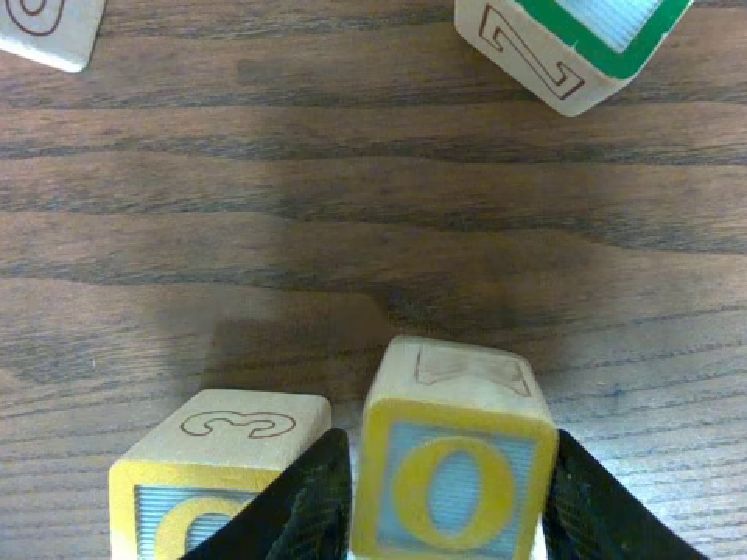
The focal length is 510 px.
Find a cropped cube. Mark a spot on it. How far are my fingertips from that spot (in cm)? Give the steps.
Where the fingertips would meet: pixel (435, 459), depth ≈ 9.5 cm
Cropped cube: pixel (459, 434), depth ≈ 8.0 cm
Forward = object depth - fingertip depth = 8.0 - 9.5 = -1.5 cm
Right of the fingertips ≈ 0.4 cm
Down from the fingertips ≈ -0.9 cm
Distance = sqrt(forward^2 + right^2 + down^2) = sqrt((-1.5)^2 + 0.4^2 + (-0.9)^2) = 1.8 cm
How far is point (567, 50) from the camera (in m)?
0.070
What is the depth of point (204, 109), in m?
0.099
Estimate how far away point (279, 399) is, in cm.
10.5
